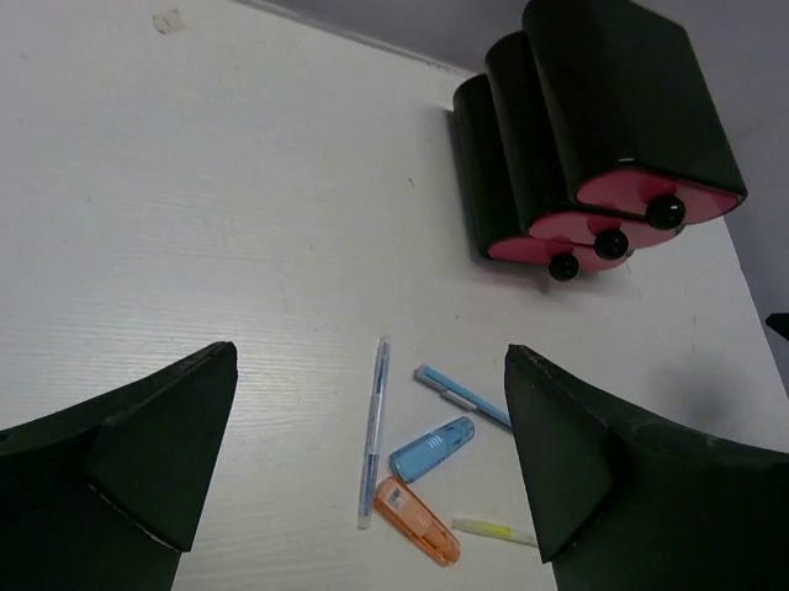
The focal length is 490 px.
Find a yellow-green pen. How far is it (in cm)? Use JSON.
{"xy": [470, 526], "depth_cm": 40.2}
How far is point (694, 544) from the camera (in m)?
0.059
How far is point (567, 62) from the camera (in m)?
0.399
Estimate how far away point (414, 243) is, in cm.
47.6
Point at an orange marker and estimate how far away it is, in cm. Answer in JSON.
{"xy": [398, 504], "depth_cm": 37.0}
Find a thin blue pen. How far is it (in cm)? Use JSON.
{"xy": [382, 357], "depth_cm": 41.7}
